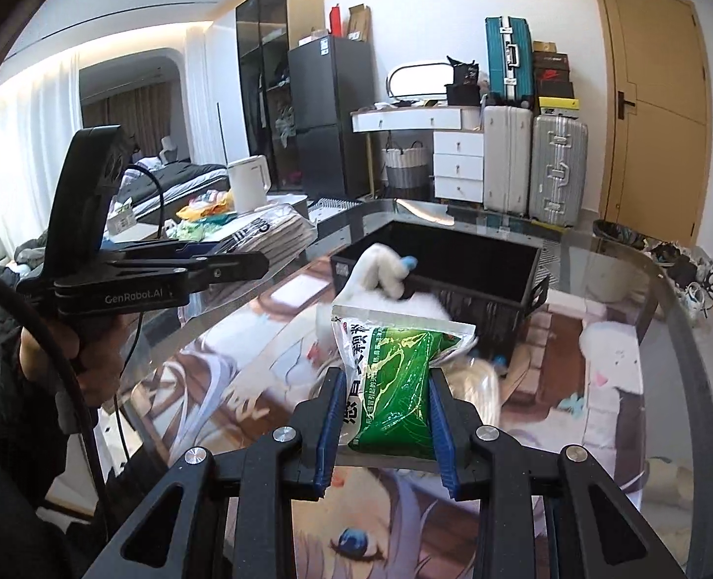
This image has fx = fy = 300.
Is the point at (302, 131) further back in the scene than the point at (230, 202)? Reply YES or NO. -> YES
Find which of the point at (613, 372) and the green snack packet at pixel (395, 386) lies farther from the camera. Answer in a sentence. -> Comparing the point at (613, 372) with the green snack packet at pixel (395, 386), the object at greater depth is the point at (613, 372).
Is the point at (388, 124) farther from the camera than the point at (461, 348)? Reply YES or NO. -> YES
